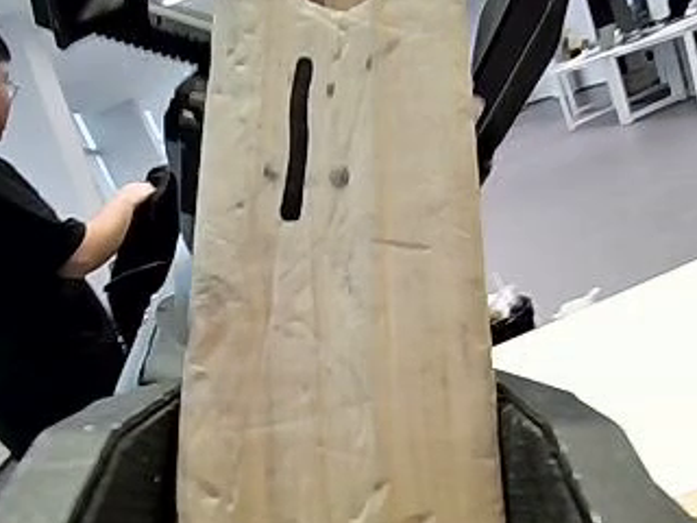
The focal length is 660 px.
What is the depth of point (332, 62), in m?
0.086
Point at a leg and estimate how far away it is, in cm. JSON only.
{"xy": [351, 349], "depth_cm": 7.8}
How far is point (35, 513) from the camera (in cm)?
6.0
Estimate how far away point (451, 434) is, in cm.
7.6
